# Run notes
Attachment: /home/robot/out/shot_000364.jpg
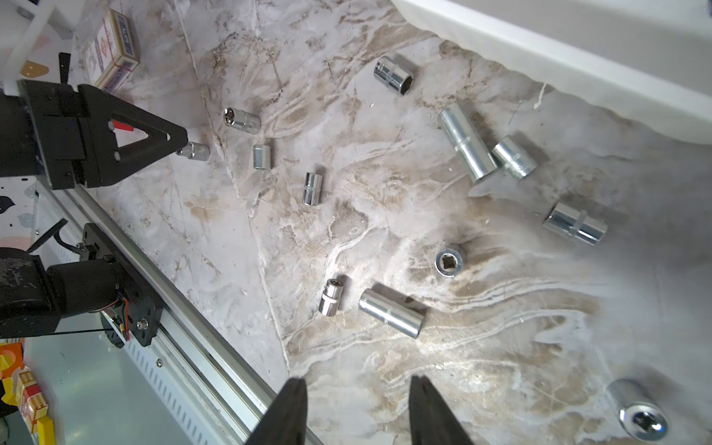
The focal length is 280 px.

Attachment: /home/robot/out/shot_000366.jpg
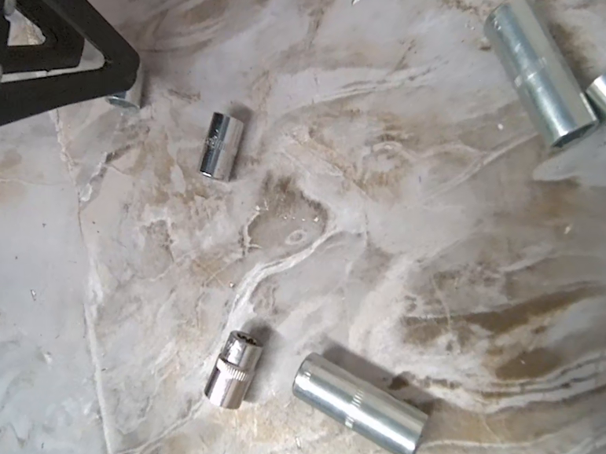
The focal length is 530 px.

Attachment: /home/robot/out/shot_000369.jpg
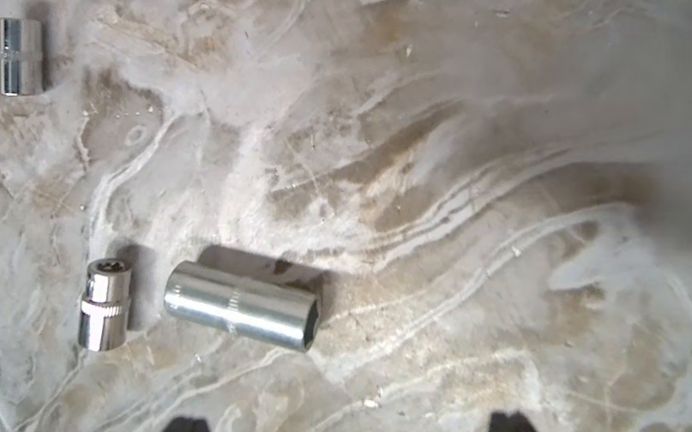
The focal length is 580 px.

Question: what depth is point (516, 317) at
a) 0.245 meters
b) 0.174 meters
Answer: b

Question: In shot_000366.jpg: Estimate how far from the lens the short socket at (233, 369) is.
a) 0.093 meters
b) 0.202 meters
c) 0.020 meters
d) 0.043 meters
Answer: b

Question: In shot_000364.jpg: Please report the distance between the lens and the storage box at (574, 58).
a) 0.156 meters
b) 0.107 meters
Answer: b

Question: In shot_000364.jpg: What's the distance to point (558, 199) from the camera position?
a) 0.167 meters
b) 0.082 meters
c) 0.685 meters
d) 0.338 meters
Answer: a

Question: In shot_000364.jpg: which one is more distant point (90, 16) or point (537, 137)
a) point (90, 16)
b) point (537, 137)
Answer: a

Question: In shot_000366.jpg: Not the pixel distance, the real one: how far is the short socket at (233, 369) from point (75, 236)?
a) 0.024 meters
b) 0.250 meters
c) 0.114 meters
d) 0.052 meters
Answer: c

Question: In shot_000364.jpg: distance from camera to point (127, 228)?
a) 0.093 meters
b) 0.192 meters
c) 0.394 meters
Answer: c

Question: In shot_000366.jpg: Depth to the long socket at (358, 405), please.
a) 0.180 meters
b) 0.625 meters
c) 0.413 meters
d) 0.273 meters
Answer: a

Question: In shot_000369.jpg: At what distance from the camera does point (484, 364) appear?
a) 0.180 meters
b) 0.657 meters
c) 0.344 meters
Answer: a

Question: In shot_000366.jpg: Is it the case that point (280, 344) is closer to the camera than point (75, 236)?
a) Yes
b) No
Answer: a

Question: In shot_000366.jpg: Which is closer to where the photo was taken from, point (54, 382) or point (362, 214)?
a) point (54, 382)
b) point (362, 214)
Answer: b

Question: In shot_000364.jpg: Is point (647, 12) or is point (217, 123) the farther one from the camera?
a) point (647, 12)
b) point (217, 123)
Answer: b

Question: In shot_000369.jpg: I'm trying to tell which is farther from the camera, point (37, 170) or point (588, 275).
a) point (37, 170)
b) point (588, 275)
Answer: a

